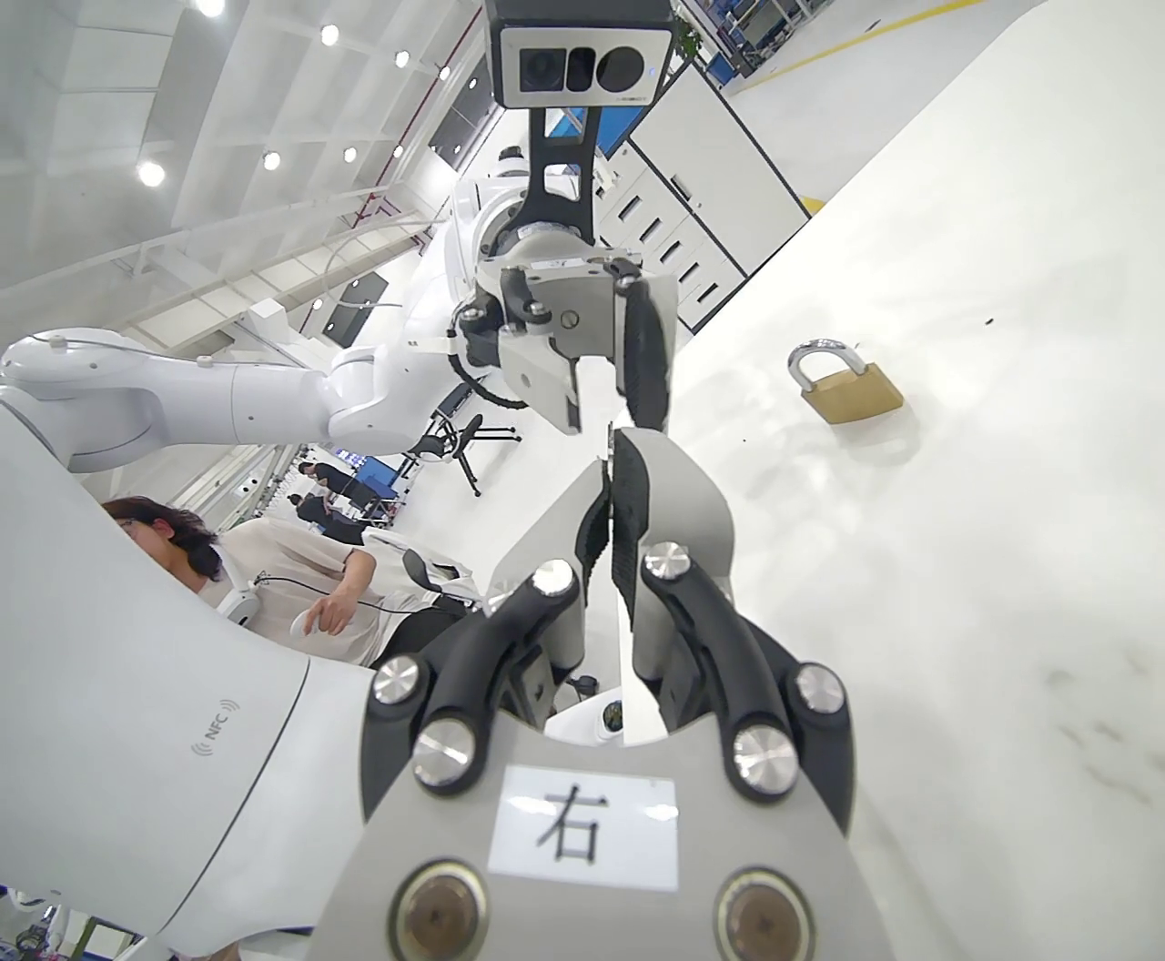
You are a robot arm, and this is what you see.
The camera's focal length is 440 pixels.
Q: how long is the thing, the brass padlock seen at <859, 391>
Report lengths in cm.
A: About 5.9 centimetres.
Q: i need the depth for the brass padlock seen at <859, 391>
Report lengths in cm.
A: About 24.2 centimetres.
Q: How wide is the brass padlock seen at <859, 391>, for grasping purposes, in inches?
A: About 1.5 inches.
